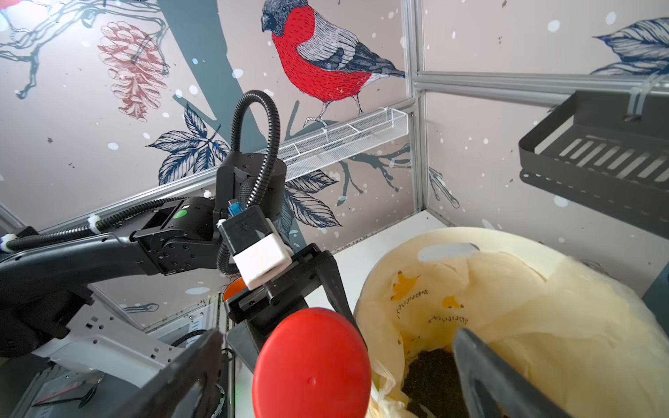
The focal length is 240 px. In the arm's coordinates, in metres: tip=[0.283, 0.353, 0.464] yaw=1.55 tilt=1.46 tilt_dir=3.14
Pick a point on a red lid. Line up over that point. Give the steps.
Red lid: at (312, 376)
Spot straight below the gripper: (356, 398)
Offset right in the picture: about -0.022 m
Offset up in the picture: about 0.007 m
Picture right, in the arm's axes = (cos(yaw), sin(yaw)) = (cos(1.55), sin(1.55)) = (0.021, 1.000)
Picture up, in the arm's axes = (-sin(yaw), cos(yaw)) = (-1.000, 0.021)
Move = offset right * picture right + offset up * picture up = -0.022 * (0.021, 1.000) + 0.007 * (-1.000, 0.021) = (-0.007, -0.022) m
Goal = tip + move = (0.283, 0.353) + (-0.007, -0.022) = (0.276, 0.331) m
Distance to move = sqrt((-0.007)^2 + (-0.022)^2) = 0.023 m
Already lined up (within 0.02 m)? 0.023 >= 0.02, so no
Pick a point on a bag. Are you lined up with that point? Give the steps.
Bag: at (565, 323)
Spot straight below the gripper: (356, 398)
Offset right in the picture: about 0.225 m
Offset up in the picture: about 0.105 m
Picture right, in the arm's axes = (cos(yaw), sin(yaw)) = (cos(1.55), sin(1.55)) = (0.021, 1.000)
Picture up, in the arm's axes = (-sin(yaw), cos(yaw)) = (-1.000, 0.021)
Move = offset right * picture right + offset up * picture up = 0.225 * (0.021, 1.000) + 0.105 * (-1.000, 0.021) = (-0.100, 0.227) m
Goal = tip + move = (0.283, 0.353) + (-0.100, 0.227) = (0.183, 0.580) m
Distance to move = sqrt((-0.100)^2 + 0.227^2) = 0.248 m
Lined up (within 0.02 m)? 0.248 >= 0.02, so no
